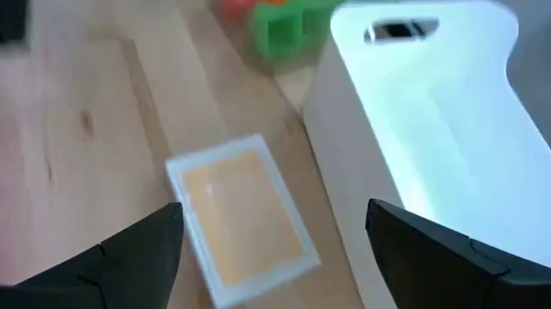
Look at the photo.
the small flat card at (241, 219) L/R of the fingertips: left
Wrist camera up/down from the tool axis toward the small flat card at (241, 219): down
